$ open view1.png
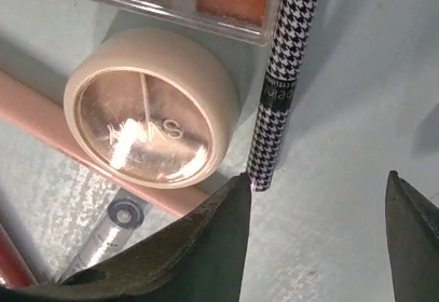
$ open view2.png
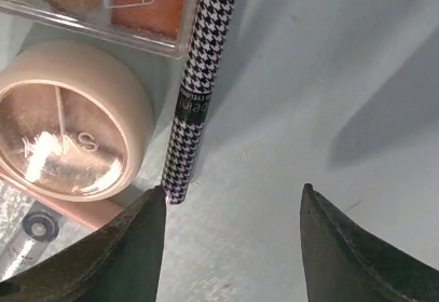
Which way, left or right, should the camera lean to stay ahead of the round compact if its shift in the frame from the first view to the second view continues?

Left

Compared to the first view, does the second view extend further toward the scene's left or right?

Right

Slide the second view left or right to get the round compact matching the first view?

Right

